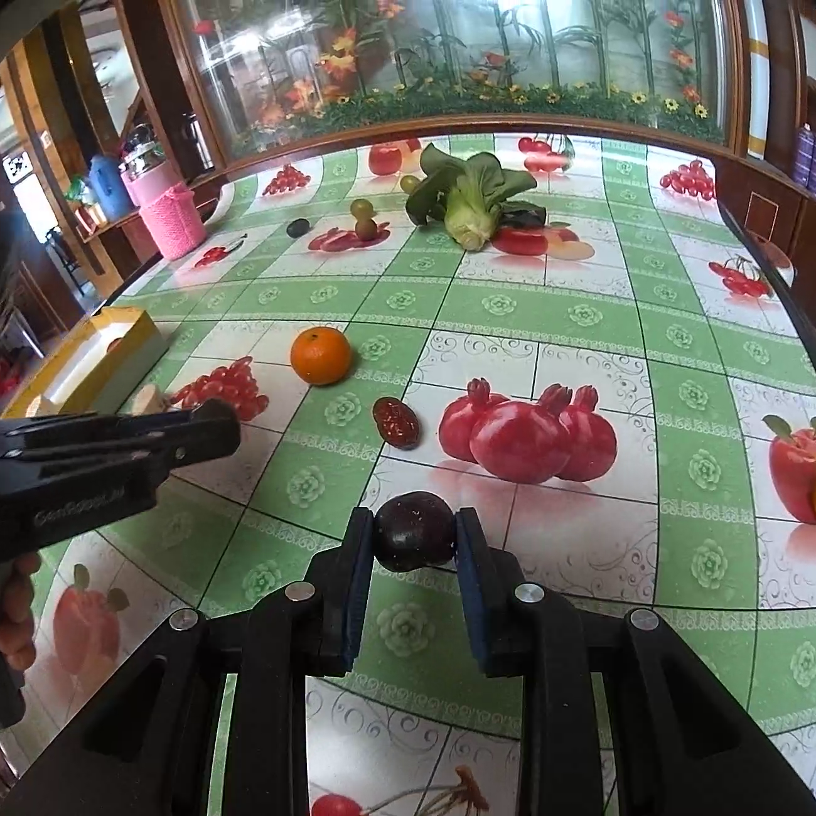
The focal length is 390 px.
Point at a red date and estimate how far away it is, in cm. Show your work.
Position in the image: (396, 420)
Endpoints: (378, 430), (415, 415)
Size in pixels = sqrt((415 - 378)**2 + (430 - 415)**2) = 40 px
Physical size ~ 1.9 cm
Depth = focal length * physical size / size in pixels = 390 * 1.9 / 40 = 18.5 cm
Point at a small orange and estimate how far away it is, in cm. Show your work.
Position in the image: (319, 355)
Endpoints: (321, 326), (321, 385)
Size in pixels = 385 - 326 = 59 px
Physical size ~ 3.3 cm
Depth = focal length * physical size / size in pixels = 390 * 3.3 / 59 = 21.8 cm
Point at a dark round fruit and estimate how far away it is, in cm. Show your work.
Position in the image: (413, 525)
Endpoints: (405, 494), (419, 567)
Size in pixels = sqrt((419 - 405)**2 + (567 - 494)**2) = 74 px
Physical size ~ 2.3 cm
Depth = focal length * physical size / size in pixels = 390 * 2.3 / 74 = 12.1 cm
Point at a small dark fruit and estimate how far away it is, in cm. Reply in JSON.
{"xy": [298, 228], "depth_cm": 37.8}
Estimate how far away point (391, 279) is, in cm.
28.5
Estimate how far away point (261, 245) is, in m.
0.40
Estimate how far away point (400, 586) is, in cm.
14.5
